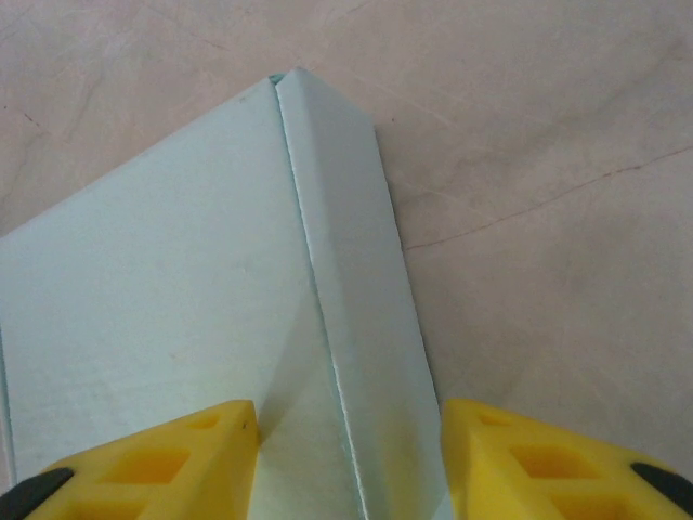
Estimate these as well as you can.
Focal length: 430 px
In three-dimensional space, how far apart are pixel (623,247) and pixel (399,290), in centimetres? 5.2 cm
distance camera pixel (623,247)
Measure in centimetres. 9.5 cm
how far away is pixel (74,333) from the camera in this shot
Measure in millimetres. 128 mm
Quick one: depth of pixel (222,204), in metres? 0.096 m
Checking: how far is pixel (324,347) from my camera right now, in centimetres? 8.3 cm
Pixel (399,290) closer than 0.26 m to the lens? Yes
